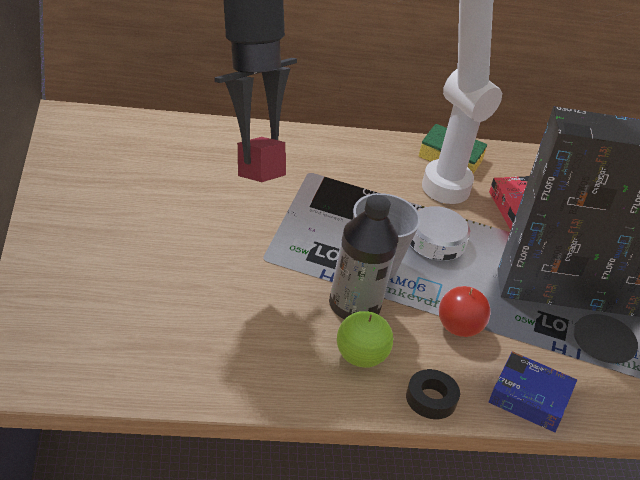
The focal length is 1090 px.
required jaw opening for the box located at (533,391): 0.09 meters
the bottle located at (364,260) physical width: 0.07 meters
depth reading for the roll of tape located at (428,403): 1.30 meters
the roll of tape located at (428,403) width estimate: 0.06 meters
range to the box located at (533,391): 1.32 meters
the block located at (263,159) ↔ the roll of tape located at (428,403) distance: 0.35 meters
